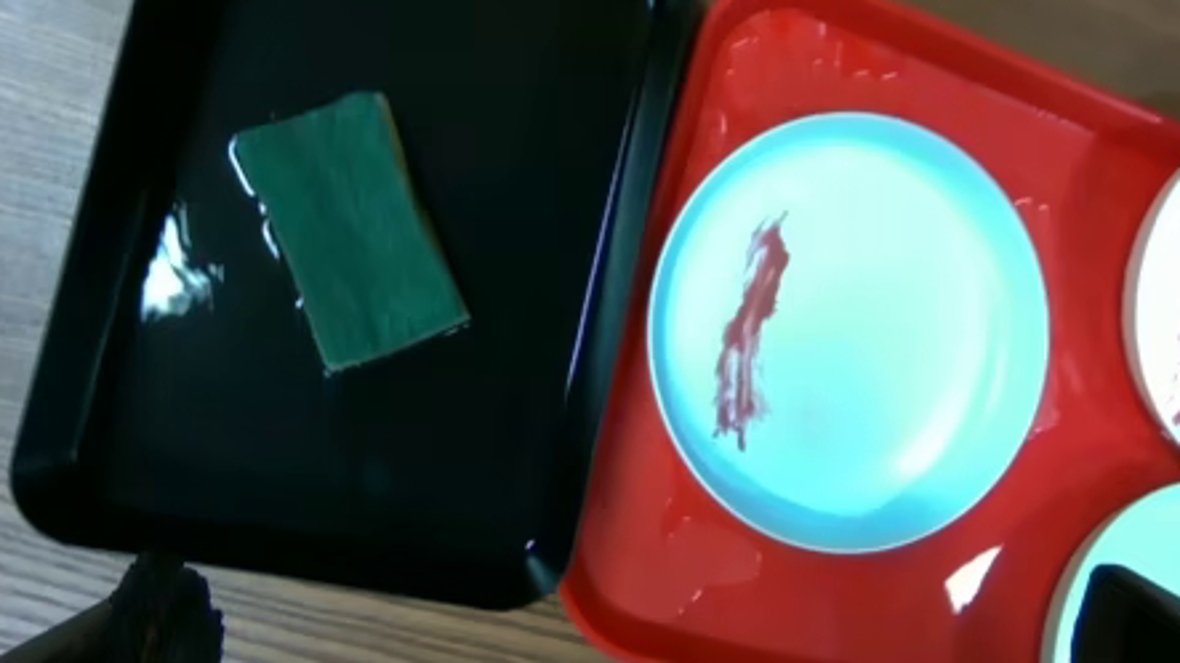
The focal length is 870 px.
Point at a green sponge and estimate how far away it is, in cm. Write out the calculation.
Position in the image: (347, 230)
Opposite edges: (303, 116), (393, 353)
Size in the image = sqrt((393 - 303)**2 + (353 - 116)**2) = 254 px
Actual size ~ 9.0 cm
Depth = focal length * actual size / size in the image = 870 * 9.0 / 254 = 30.8 cm
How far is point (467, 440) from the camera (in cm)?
34.5
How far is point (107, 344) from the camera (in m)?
0.312
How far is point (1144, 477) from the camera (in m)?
0.422
